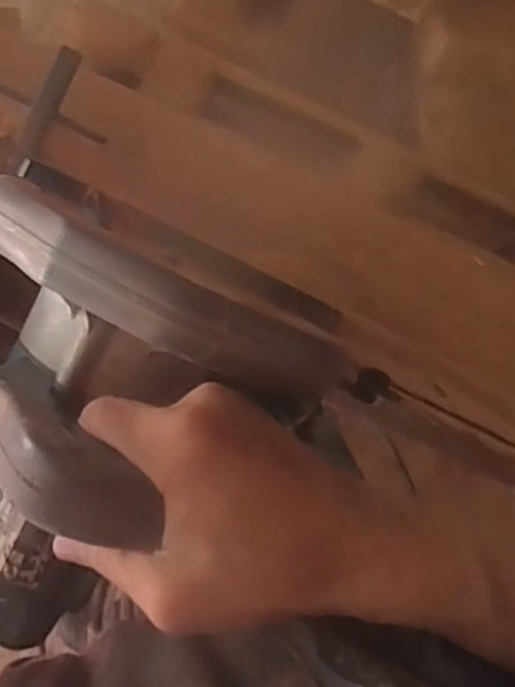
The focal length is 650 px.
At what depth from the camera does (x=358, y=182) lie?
0.489 m

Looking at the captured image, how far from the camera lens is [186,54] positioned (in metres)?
0.501

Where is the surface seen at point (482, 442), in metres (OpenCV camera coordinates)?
(0.150, 0.065, 0.449)

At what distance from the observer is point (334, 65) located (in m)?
0.996

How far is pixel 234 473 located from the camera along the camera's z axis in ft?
0.819

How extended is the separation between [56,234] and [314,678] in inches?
8.64

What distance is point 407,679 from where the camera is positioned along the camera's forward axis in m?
0.278

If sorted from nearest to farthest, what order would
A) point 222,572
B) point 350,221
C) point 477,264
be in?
point 222,572, point 350,221, point 477,264

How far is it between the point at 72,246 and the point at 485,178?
0.411 metres

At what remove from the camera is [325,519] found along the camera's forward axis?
0.258 m

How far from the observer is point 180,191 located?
16.98 inches

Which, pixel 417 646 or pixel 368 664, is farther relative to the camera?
pixel 417 646

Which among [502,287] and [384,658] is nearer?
[384,658]

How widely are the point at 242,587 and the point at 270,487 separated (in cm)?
3.7

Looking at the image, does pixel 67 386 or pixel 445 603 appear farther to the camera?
pixel 67 386

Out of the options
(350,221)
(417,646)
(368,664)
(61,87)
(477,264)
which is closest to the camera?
(368,664)

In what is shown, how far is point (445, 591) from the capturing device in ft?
0.866

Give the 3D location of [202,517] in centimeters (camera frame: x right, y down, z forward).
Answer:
(-2.1, 6.4, 24.8)

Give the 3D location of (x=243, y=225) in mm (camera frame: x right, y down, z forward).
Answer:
(-10, -81, 439)

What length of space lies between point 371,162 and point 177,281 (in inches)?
11.96

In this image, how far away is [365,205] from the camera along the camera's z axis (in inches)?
18.95

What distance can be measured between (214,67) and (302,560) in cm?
40.2

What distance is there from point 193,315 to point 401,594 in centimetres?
13.5
